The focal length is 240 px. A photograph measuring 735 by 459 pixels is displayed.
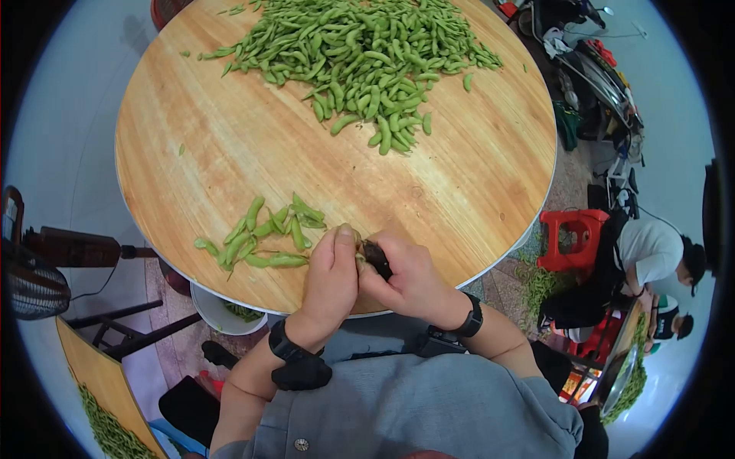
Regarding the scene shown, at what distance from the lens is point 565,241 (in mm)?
1224

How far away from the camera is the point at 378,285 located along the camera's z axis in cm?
22.1

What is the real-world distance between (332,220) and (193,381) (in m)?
1.12

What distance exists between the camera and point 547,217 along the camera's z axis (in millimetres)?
1180

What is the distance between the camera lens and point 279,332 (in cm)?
23.0

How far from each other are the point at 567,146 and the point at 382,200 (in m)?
2.05

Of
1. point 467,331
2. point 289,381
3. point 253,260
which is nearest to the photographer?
point 289,381

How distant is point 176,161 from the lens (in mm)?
291

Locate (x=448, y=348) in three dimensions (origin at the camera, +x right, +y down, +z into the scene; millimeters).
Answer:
(111, 169, 261)

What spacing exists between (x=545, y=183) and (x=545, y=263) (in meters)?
1.11

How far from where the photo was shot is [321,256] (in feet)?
0.80

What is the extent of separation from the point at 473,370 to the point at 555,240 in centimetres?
139.6

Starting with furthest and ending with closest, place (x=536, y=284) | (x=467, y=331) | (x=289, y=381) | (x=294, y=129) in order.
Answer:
1. (x=536, y=284)
2. (x=294, y=129)
3. (x=467, y=331)
4. (x=289, y=381)

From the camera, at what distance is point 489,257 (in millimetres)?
341

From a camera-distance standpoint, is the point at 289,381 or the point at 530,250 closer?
the point at 289,381

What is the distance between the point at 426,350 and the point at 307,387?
0.15m

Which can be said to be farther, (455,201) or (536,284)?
(536,284)

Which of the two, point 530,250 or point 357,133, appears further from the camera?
point 530,250

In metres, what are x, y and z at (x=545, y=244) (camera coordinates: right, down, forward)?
(1.212, 0.168, 1.217)

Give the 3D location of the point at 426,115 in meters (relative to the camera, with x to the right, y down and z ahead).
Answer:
(0.104, -0.173, 0.353)

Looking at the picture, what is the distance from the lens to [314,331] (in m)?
0.22

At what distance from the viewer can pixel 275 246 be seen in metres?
0.30

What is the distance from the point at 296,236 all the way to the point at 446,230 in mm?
214
